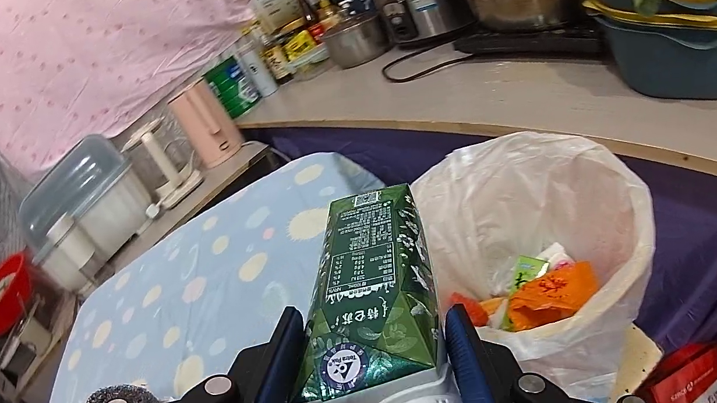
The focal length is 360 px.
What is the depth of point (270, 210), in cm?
52.7
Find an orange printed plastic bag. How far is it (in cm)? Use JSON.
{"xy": [555, 296], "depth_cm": 32.5}
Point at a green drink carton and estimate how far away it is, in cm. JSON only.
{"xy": [374, 391], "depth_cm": 8.8}
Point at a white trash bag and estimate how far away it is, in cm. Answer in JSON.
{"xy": [497, 201], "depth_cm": 41.6}
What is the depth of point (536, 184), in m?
0.385
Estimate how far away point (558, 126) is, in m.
0.355
